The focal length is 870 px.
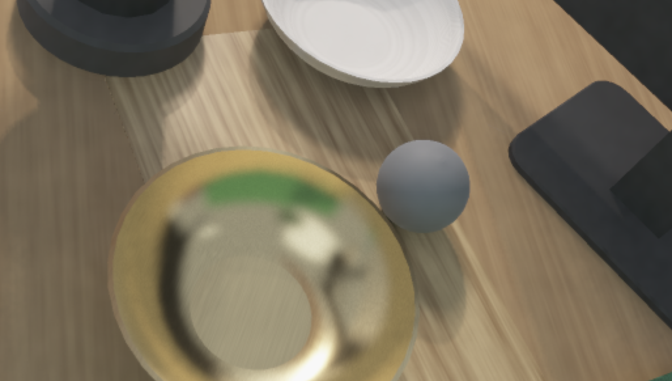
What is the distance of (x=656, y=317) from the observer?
2.214 feet

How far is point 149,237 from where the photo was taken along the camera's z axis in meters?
0.538

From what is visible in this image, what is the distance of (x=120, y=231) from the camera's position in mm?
506

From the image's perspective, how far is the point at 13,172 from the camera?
56.2cm

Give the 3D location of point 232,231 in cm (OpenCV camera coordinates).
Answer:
(-7.0, 2.7, 58.1)

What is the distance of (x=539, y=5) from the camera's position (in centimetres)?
84.7

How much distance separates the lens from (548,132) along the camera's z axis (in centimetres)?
73.5

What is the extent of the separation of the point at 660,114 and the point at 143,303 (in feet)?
1.738

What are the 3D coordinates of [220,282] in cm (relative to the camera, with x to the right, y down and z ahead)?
(-7.5, 5.9, 56.2)

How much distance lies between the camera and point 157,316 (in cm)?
52.6

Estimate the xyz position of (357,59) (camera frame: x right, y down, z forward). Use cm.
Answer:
(1.8, -10.8, 71.7)

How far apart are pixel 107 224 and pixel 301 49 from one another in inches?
7.67

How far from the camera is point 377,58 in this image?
2.380 ft

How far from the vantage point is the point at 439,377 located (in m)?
0.581
